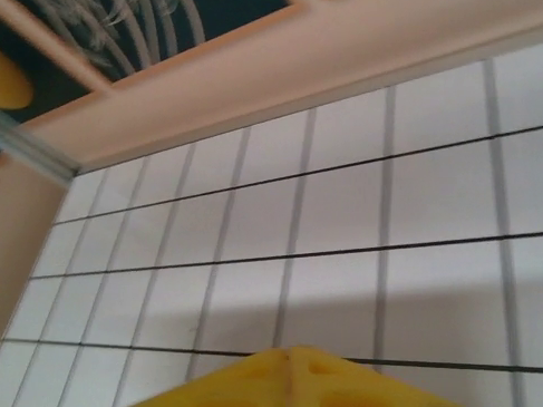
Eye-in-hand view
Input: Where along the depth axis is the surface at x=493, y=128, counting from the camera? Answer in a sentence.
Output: From where the picture was taken, the surface at x=493, y=128 is about 39.4 centimeters away.
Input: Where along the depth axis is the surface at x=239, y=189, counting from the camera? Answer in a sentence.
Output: From where the picture was taken, the surface at x=239, y=189 is about 54.7 centimeters away.
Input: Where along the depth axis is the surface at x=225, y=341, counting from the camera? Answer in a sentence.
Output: From where the picture was taken, the surface at x=225, y=341 is about 44.3 centimeters away.
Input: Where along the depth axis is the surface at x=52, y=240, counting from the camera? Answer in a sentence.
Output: From where the picture was taken, the surface at x=52, y=240 is about 74.6 centimeters away.
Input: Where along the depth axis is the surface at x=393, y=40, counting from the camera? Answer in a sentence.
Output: From where the picture was taken, the surface at x=393, y=40 is about 48.3 centimeters away.
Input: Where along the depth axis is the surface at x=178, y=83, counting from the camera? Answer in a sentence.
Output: From where the picture was taken, the surface at x=178, y=83 is about 60.9 centimeters away.
